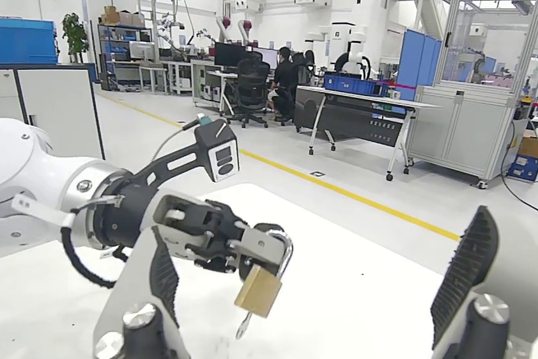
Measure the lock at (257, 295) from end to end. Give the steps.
Real size ≈ 3.6 cm
Edge pixels: (249, 312), (269, 272)
Size in the image = sqrt((269 - 249)^2 + (312 - 272)^2) = 45 px
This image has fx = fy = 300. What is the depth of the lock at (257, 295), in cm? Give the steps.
Distance from the camera = focal length * real size / size in the image = 300 * 3.6 / 45 = 24.0 cm
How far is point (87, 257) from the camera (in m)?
0.483
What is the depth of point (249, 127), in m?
5.092
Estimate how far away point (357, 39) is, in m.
4.216
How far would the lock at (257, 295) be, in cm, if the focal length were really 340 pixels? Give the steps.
Distance from the camera = focal length * real size / size in the image = 340 * 3.6 / 45 = 27.2 cm
